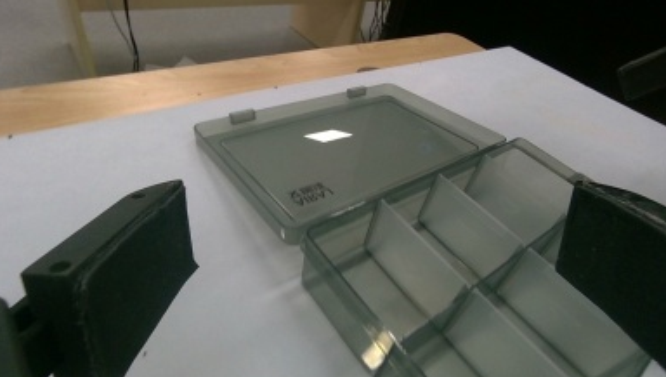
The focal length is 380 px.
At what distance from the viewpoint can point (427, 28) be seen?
4.301 ft

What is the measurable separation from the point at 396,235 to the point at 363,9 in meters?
1.76

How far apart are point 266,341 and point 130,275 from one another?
0.12 m

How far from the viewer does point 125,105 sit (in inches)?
12.89

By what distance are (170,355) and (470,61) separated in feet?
1.53

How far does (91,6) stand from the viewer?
1195 mm

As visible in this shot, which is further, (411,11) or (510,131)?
(411,11)

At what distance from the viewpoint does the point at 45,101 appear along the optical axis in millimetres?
312

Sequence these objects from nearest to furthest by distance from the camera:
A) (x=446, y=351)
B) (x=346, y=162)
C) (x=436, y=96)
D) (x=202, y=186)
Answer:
(x=446, y=351), (x=202, y=186), (x=346, y=162), (x=436, y=96)

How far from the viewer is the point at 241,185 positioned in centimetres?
23.0

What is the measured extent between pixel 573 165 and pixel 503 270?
0.21 m

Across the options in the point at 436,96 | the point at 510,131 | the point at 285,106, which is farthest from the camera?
the point at 436,96

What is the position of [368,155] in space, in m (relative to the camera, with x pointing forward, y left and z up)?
(0.290, -0.027, 0.025)

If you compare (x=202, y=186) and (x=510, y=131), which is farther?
(x=510, y=131)

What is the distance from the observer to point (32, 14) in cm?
182.3

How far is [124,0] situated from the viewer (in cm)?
118.0

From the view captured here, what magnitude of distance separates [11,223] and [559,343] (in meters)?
0.30

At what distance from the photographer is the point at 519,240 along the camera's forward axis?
19.5cm

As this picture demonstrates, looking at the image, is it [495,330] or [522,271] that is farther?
[522,271]

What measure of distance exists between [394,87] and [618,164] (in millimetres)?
225

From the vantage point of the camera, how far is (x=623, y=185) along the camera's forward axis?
0.33 meters

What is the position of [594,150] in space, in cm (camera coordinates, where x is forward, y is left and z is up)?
(36.6, -25.6, 3.8)

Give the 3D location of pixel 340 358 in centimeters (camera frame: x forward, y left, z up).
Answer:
(17.7, -0.4, -8.0)
